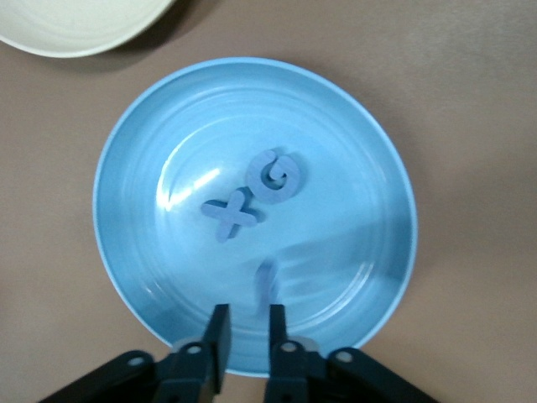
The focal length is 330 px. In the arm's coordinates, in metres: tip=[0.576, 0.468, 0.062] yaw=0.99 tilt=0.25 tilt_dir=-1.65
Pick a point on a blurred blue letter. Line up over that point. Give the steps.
Blurred blue letter: pixel (265, 281)
Where the gripper would land: (271, 274)
Gap right in the image ≈ -0.003 m
Gap up in the image ≈ -0.006 m
Image right, in the arm's axes = (cos(yaw), sin(yaw)) = (cos(0.99), sin(0.99)) = (0.549, 0.836)
Image up, in the arm's axes = (-sin(yaw), cos(yaw)) = (-0.836, 0.549)
Move = gap right × image right + gap up × image up = -0.003 × (0.549, 0.836) + (-0.006) × (-0.836, 0.549) = (0.003, -0.006) m
New position = tip + move = (0.576, 0.468) + (0.003, -0.006) = (0.579, 0.462) m
Length of the move = √(0.003² + (-0.006)²) = 0.007 m
Lined up before the move (within 0.02 m)? 0.007 < 0.02, so yes
